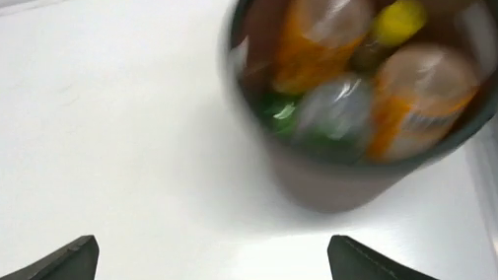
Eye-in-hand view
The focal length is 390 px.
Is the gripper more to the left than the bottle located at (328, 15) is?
yes
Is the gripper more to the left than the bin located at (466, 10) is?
yes
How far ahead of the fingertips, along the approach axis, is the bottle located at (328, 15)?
Around 24.4 cm to go.
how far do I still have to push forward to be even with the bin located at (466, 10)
Looks like 19.6 cm.
